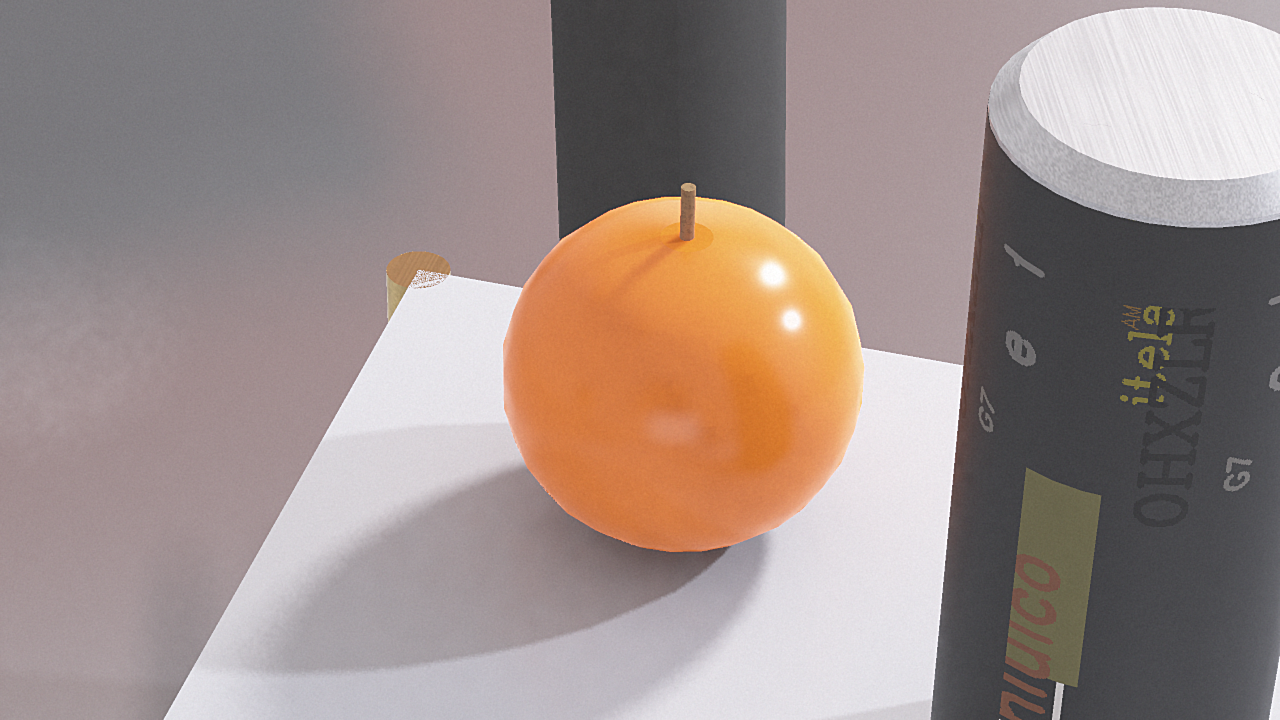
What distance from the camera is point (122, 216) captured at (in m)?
1.53

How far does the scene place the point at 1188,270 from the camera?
47.2 centimetres

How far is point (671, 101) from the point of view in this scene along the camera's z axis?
3.434ft

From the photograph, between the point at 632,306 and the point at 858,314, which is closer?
the point at 632,306

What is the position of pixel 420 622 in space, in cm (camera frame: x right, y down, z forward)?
(-3.8, 4.5, 59.6)

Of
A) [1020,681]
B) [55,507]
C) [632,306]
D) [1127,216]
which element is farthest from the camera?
[55,507]

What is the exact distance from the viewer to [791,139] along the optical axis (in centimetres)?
159.2

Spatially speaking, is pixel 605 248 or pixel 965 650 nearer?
pixel 965 650

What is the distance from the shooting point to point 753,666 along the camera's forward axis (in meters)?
0.59

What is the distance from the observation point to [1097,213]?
1.544 ft

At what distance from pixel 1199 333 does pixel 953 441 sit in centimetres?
16.3

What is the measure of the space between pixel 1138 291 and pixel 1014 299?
2.1cm

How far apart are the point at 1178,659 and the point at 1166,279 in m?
0.07

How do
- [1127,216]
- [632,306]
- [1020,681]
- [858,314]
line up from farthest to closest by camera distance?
[858,314]
[632,306]
[1020,681]
[1127,216]

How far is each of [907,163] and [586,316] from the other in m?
1.01

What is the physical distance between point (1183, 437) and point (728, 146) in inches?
22.77

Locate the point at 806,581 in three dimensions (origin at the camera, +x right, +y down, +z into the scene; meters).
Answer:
(0.029, 0.039, 0.606)

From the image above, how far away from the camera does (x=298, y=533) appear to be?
0.61m

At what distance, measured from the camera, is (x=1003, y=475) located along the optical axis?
0.51 meters

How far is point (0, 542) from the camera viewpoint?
1.35m

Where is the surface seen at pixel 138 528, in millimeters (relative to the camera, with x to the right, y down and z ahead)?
(-196, 66, 1360)

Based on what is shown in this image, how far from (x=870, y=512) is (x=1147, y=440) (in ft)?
0.45

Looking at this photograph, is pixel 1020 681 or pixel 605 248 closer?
pixel 1020 681
